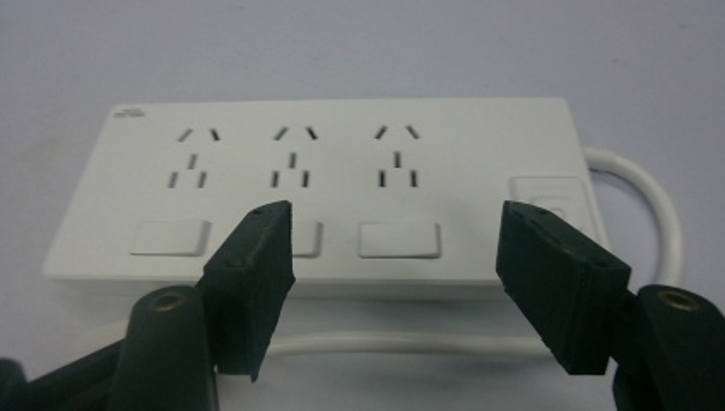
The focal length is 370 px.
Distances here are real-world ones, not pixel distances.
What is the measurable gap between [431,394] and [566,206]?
87mm

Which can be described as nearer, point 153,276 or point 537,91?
point 153,276

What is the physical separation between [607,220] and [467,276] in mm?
83

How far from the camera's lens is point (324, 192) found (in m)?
0.151

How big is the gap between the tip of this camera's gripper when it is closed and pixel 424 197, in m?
0.040

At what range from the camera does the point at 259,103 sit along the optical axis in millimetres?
175

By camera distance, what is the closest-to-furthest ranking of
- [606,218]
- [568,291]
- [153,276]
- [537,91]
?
[568,291]
[153,276]
[606,218]
[537,91]

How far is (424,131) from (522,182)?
0.046 metres

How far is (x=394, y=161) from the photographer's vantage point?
15.6 centimetres

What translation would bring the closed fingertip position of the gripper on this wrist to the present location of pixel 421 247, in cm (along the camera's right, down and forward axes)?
(1.3, 0.9, 2.5)

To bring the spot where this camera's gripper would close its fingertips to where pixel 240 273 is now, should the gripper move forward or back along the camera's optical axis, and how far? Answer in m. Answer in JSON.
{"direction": "back", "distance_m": 0.044}

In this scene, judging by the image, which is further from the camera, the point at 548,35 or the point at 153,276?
the point at 548,35

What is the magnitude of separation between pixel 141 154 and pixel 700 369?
190 millimetres

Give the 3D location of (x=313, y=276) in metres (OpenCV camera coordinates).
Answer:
(-0.017, 0.026, 0.135)

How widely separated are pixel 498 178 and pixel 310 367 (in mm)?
105

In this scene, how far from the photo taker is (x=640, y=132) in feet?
0.611

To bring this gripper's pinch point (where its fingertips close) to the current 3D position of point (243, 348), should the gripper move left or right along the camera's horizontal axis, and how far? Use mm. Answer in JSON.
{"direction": "left", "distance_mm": 31}

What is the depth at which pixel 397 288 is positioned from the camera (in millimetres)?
139

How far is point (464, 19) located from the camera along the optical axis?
0.757 ft

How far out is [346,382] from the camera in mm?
141

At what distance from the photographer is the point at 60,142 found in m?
0.204

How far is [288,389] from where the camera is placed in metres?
0.140

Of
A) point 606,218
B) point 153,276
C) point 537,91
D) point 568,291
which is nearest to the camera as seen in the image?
point 568,291

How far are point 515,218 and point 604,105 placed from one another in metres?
0.150

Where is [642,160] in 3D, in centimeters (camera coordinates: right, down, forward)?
(13.6, -2.2, 17.9)

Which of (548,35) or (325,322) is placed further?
(548,35)

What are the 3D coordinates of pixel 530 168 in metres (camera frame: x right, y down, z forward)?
(0.069, -0.015, 0.151)
